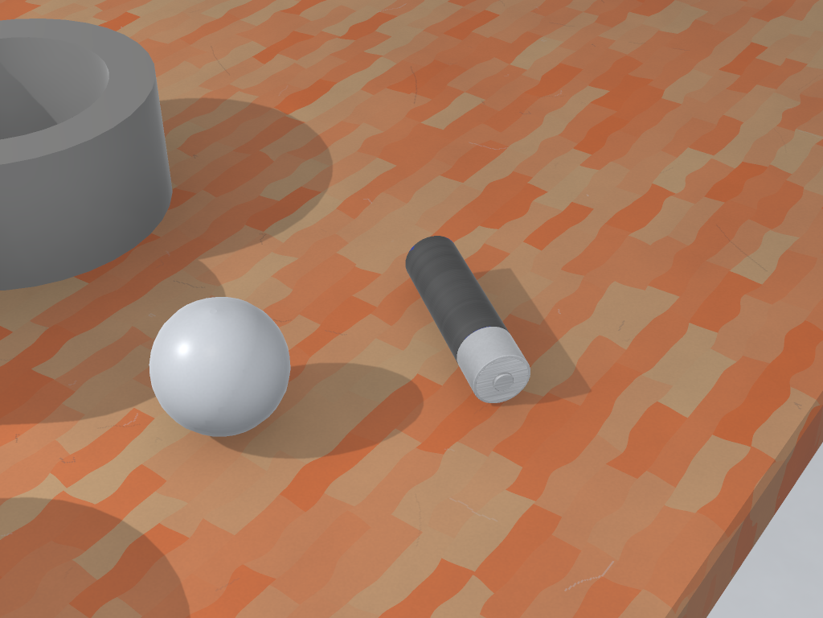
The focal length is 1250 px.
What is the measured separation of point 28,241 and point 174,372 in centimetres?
10.1

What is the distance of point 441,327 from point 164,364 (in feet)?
0.293

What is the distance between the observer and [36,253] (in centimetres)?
41.4

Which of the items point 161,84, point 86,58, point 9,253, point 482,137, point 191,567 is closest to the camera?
point 191,567

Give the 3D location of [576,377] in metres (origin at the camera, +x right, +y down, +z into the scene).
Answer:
(0.051, 0.021, 0.383)

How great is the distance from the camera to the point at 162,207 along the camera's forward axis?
1.481 ft

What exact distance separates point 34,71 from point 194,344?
18.4 cm

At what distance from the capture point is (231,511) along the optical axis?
34.0 cm

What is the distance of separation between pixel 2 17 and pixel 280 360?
0.322 m

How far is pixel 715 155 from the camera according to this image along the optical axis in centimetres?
48.5

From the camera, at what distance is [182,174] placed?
477 mm

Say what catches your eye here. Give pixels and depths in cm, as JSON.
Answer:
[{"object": "ball", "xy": [219, 366], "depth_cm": 33.7}]

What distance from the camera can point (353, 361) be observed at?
389 millimetres

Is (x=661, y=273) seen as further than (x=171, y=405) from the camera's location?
Yes

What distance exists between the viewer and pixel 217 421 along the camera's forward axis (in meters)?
0.343

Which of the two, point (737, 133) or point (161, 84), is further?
point (161, 84)

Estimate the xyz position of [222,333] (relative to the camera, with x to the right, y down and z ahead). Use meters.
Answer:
(-0.052, 0.007, 0.340)

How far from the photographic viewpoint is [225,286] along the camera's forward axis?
0.420m
